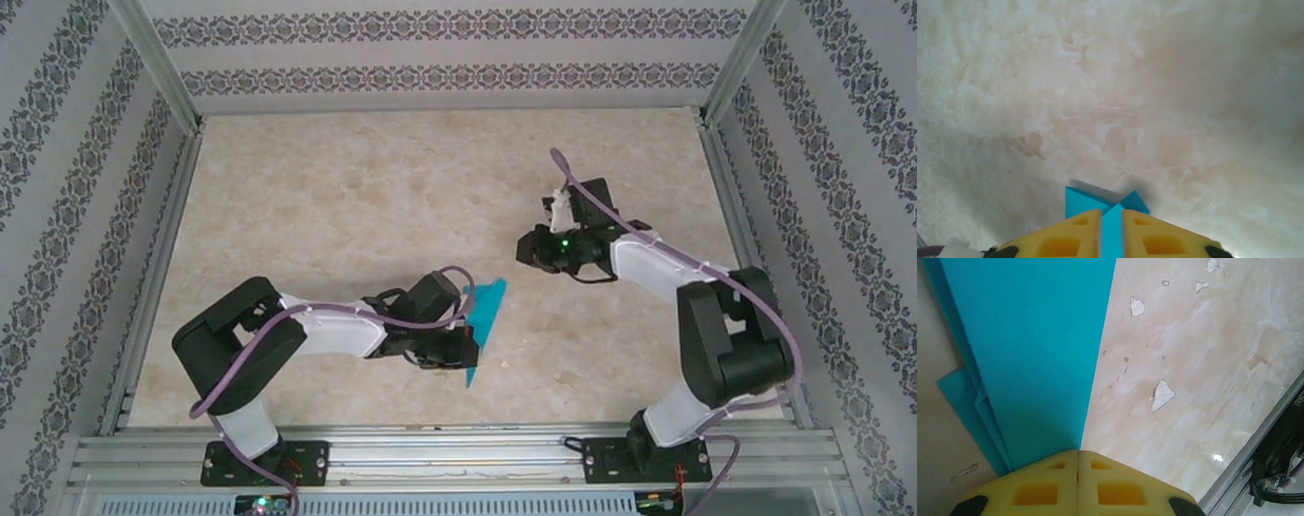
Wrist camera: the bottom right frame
**Do you know how far the fingertips are from the paper seen at (1028, 312) in millimeters?**
Roughly 54 mm.

